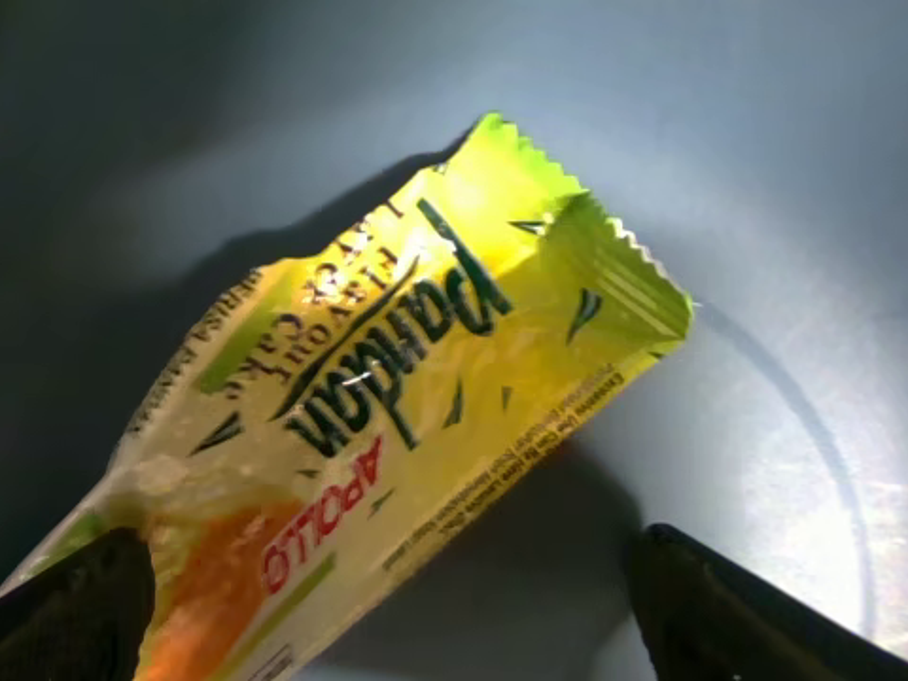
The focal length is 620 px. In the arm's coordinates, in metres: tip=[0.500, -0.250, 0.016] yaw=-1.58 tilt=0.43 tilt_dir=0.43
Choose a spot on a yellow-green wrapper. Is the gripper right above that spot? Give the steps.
Yellow-green wrapper: pixel (401, 360)
Spot straight below the gripper: (380, 559)
Error right in the picture ≈ 0.003 m
Error up in the picture ≈ 0.031 m
Picture right, in the arm's axes = (cos(yaw), sin(yaw)) = (cos(-1.58), sin(-1.58)) = (-0.009, -1.000)
Picture up, in the arm's axes = (-sin(yaw), cos(yaw)) = (1.000, -0.009)
Move = error right × picture right + error up × picture up = 0.003 × (-0.009, -1.000) + 0.031 × (1.000, -0.009) = (0.031, -0.003) m
Goal = tip + move = (0.500, -0.250) + (0.031, -0.003) = (0.531, -0.253) m
Distance to move = √(0.031² + (-0.003)²) = 0.031 m
Lined up (within 0.02 m)? 0.031 ≥ 0.02, so no
